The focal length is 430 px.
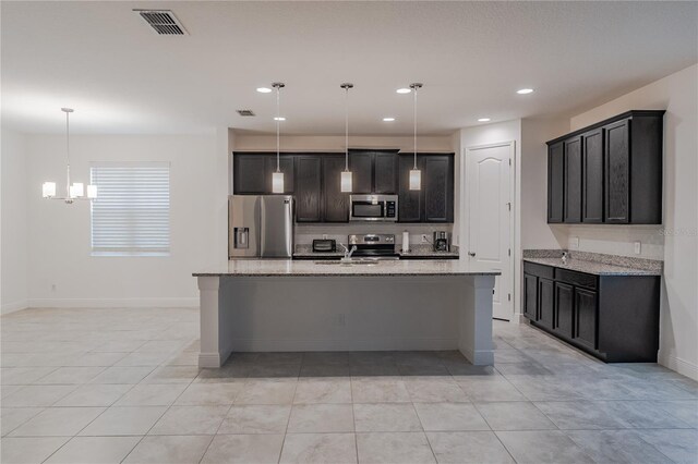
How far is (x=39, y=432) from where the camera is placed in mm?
2779

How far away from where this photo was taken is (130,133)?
264 inches

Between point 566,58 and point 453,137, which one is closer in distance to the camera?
point 566,58

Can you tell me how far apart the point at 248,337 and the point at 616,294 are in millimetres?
3680

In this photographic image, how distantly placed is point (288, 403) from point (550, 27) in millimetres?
3319

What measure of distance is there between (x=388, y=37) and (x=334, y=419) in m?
2.77

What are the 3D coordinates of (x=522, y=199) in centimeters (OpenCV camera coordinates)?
(233, -43, 571)

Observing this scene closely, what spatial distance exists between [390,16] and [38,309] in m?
6.96

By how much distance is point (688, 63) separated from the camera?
368 centimetres

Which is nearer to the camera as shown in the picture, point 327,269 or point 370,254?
point 327,269

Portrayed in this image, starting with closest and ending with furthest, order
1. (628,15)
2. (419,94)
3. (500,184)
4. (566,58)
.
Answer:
(628,15) → (566,58) → (419,94) → (500,184)

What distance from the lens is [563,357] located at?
14.1 feet

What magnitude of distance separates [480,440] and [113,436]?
7.64 ft

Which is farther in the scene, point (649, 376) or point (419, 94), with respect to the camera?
point (419, 94)

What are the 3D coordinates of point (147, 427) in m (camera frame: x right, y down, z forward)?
(-1.35, 1.31, 2.86)

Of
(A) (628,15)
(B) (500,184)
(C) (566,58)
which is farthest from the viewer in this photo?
(B) (500,184)

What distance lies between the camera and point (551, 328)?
4.99m

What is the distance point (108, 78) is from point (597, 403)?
5.10m

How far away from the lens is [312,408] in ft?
10.2

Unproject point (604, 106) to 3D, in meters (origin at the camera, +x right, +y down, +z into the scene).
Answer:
(2.98, -1.47, 4.98)

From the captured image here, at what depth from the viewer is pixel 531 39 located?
319cm

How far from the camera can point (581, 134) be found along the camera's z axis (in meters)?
4.89

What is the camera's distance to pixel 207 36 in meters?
3.15
